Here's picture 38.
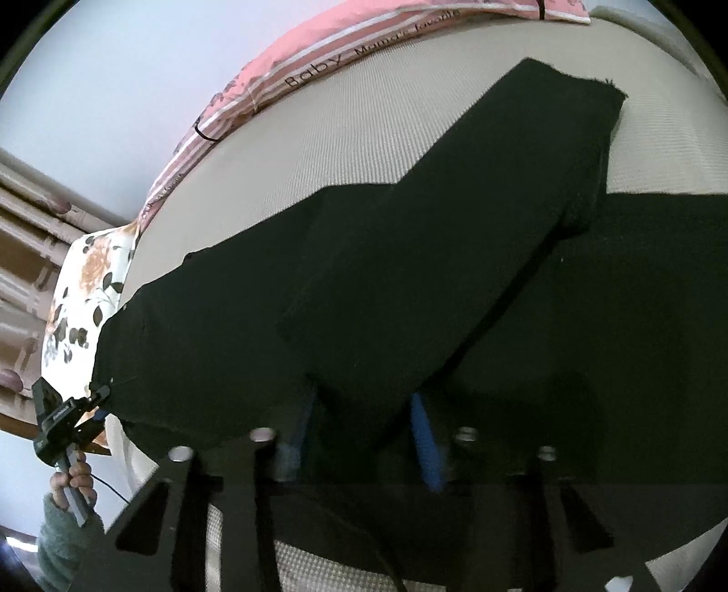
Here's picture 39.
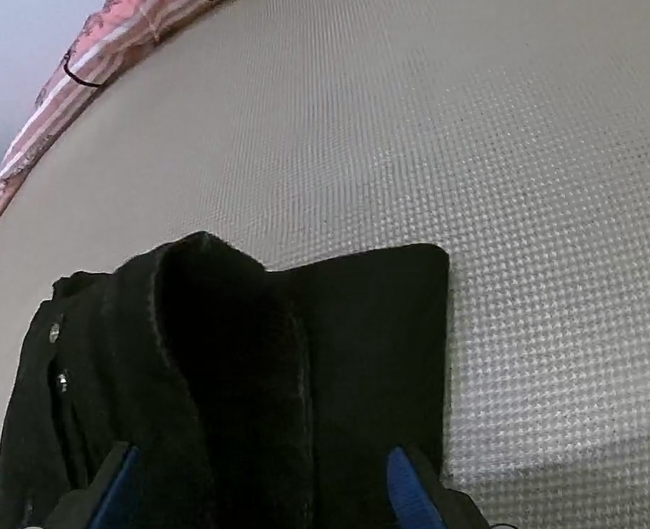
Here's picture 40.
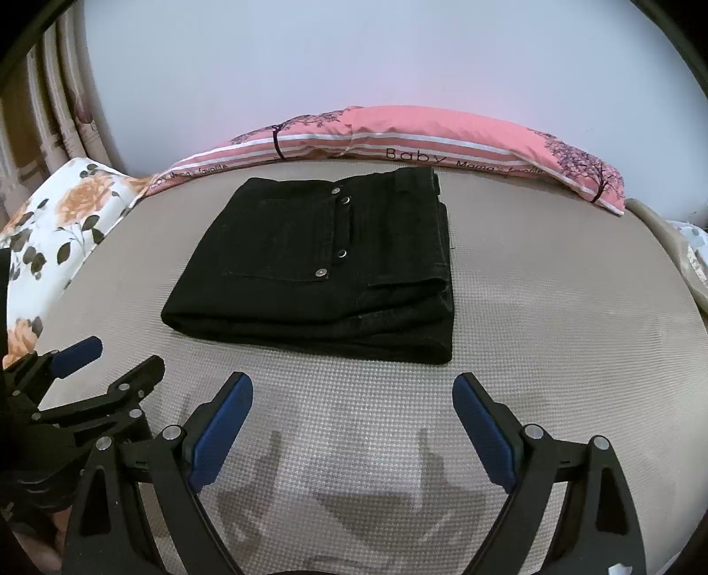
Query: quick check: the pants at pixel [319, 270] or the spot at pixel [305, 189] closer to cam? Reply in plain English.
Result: That's the pants at pixel [319, 270].
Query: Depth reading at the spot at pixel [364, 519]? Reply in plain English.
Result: Estimated at 129 mm.
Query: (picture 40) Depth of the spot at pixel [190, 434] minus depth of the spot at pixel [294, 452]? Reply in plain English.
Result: Looks like -92 mm.
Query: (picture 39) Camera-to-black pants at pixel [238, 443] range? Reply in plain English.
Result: Depth: 132 mm.
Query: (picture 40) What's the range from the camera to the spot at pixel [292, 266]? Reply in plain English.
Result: It's about 230 mm away.
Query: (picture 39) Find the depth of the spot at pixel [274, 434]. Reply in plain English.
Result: The spot at pixel [274, 434] sits about 136 mm away.
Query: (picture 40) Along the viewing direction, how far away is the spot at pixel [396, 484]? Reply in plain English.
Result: 142 mm or so.
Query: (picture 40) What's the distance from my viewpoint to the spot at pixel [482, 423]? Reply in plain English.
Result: Maybe 83 mm.
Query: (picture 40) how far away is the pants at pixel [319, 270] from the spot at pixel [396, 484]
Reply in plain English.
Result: Roughly 172 mm.
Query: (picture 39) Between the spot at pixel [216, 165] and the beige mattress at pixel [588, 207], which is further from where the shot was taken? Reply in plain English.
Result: The spot at pixel [216, 165] is the more distant one.
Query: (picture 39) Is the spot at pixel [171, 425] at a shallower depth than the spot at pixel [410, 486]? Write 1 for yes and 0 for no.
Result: 0
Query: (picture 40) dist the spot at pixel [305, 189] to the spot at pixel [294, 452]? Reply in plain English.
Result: Best guess: 267 mm.
